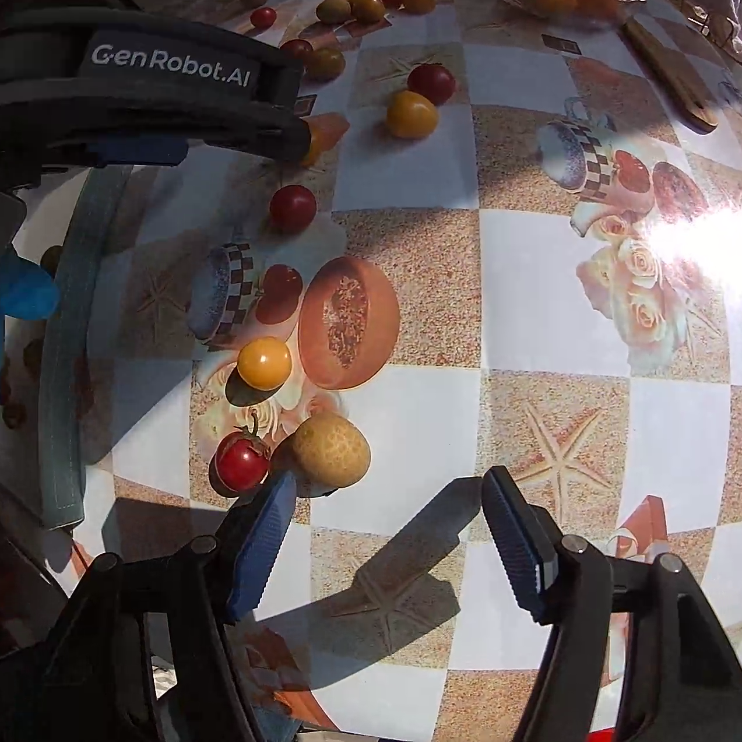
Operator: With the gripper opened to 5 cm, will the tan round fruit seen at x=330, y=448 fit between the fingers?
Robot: Yep.
